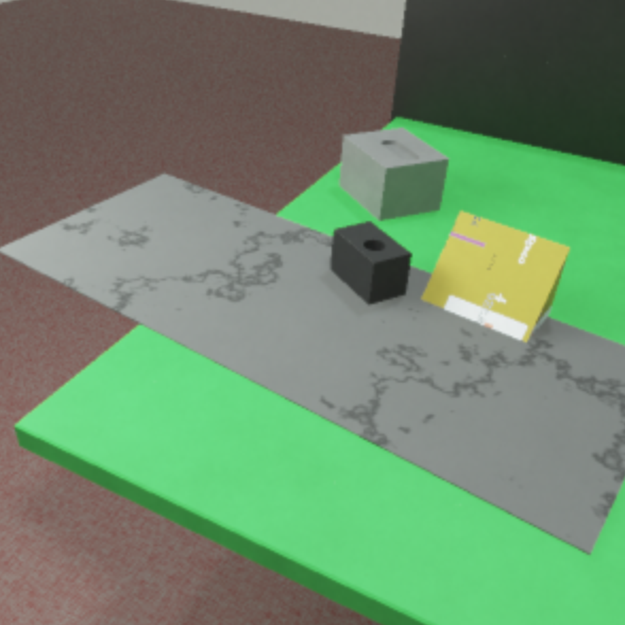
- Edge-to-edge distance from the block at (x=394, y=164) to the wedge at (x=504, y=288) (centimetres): 14.8
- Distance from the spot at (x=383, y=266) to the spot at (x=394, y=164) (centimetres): 20.9
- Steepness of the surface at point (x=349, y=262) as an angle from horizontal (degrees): 90
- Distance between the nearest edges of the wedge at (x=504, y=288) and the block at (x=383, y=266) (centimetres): 1.8
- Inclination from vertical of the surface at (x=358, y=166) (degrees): 0
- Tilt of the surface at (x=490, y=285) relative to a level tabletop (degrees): 52
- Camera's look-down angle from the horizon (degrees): 35
